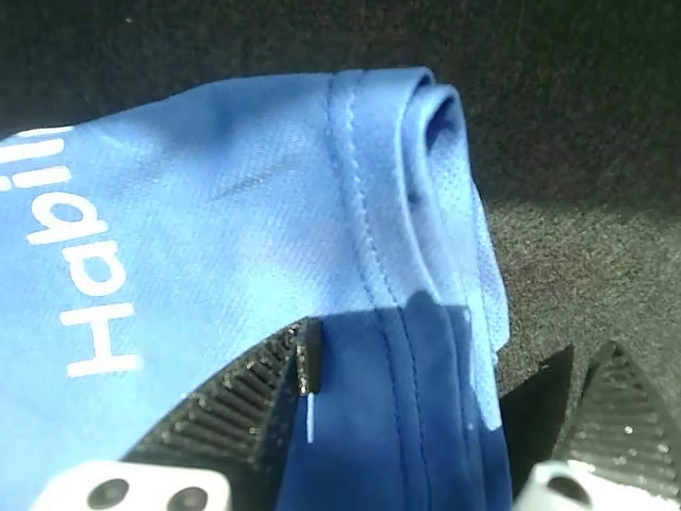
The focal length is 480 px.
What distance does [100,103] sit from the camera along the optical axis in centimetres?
14.2

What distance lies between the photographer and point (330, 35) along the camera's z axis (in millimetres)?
133

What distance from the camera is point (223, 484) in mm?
73

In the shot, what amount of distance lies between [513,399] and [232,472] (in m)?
0.09

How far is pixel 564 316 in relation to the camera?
0.454ft

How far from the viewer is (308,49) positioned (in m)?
0.13

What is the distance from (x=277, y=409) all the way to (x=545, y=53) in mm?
112

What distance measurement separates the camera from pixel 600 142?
130mm

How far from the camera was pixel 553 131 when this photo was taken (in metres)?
0.13

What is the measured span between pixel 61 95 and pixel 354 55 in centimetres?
8.7

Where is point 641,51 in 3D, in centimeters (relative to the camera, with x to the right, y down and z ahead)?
(8.0, -5.1, 12.6)

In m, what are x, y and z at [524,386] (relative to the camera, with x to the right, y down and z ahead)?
(0.055, 0.040, 0.141)

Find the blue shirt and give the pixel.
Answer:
[213, 234]

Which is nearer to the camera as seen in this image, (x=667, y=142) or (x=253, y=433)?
(x=253, y=433)

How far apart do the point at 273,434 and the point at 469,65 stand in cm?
10.5

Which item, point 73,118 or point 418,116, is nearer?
point 418,116

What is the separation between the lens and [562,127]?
0.13 metres
